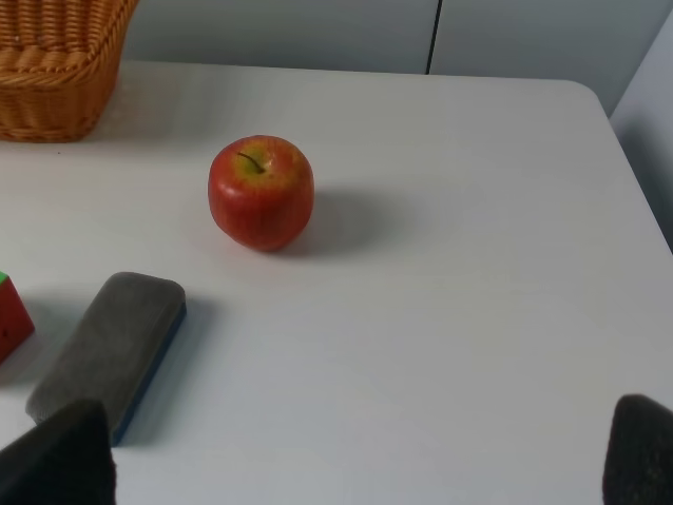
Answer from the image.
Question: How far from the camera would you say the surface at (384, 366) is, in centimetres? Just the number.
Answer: 43.1

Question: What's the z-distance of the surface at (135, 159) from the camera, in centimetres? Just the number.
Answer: 55.2

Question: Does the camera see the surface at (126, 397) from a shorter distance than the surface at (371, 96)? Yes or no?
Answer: Yes

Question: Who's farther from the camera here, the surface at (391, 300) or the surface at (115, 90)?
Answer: surface at (115, 90)

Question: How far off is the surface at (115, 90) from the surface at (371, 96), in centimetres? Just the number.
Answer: 24.6

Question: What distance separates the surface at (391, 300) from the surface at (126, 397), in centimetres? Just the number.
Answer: 19.3

